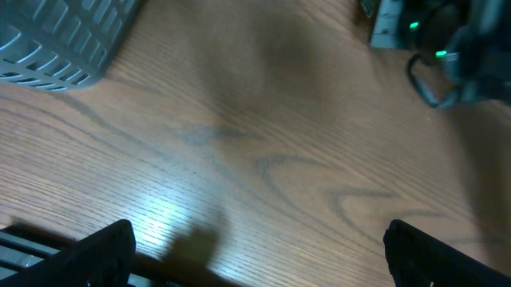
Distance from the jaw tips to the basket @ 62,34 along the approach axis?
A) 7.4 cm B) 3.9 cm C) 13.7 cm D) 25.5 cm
C
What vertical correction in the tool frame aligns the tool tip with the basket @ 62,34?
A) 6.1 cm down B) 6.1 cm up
B
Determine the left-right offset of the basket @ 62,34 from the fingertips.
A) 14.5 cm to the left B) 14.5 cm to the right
A
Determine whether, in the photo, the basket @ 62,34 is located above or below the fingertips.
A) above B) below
A
